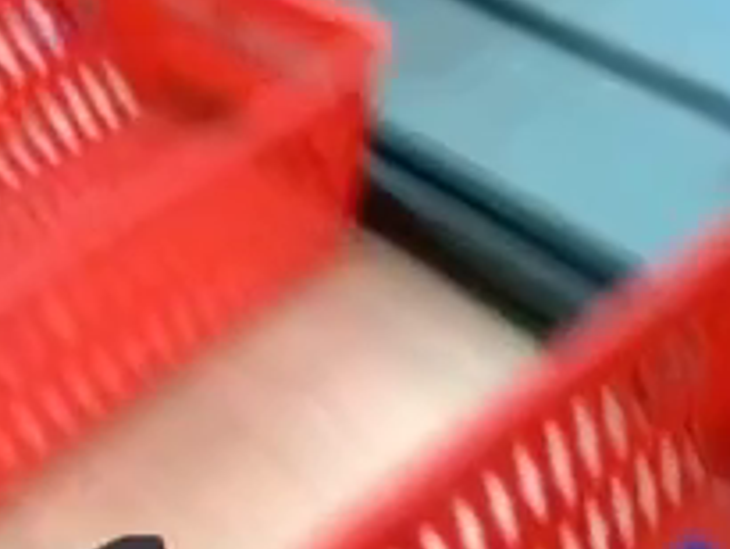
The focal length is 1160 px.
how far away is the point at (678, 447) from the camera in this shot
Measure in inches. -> 8 in
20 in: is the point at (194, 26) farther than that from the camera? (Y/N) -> N
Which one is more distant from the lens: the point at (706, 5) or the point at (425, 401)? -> The point at (706, 5)
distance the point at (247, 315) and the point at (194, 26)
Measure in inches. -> 3 in
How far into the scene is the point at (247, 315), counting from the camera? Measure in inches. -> 11 in
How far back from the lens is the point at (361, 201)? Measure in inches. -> 11 in
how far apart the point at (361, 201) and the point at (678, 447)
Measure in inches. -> 4 in
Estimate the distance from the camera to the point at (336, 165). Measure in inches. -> 11 in
